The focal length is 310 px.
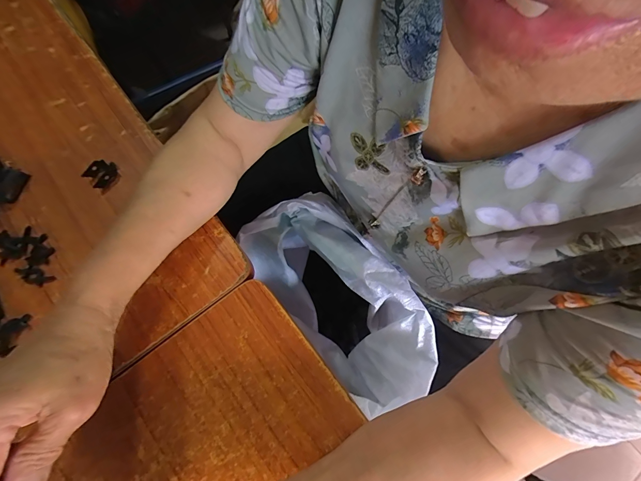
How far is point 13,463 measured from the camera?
0.19 meters

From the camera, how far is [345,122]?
0.26 m

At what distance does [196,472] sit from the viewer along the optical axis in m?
0.27

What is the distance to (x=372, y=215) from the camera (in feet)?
1.04

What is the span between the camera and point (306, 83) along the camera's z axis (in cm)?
27.4

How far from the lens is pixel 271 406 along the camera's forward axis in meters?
0.29

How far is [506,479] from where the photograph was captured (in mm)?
231

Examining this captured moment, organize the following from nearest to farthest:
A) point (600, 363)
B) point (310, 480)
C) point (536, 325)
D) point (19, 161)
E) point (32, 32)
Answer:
point (600, 363) → point (536, 325) → point (310, 480) → point (19, 161) → point (32, 32)

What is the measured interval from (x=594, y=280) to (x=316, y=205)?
0.30 metres

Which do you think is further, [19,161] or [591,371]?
[19,161]

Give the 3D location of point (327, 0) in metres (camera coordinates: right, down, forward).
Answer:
(0.005, -0.155, 0.200)

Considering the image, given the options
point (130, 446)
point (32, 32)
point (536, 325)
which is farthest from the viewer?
point (32, 32)

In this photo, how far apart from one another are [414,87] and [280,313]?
22.9 centimetres

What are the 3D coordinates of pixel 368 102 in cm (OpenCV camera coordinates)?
(3.6, -10.5, 23.6)

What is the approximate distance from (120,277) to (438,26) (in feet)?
0.92

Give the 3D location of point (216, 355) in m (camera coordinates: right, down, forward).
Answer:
(-0.100, 0.111, 0.298)

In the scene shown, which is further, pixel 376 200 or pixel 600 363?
pixel 376 200

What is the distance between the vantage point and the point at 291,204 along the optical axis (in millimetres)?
414

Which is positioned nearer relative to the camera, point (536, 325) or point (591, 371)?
point (591, 371)

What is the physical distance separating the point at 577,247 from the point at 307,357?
22.9cm

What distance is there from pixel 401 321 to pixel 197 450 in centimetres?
27.2

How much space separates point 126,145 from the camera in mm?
369

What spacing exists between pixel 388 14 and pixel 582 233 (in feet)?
0.53
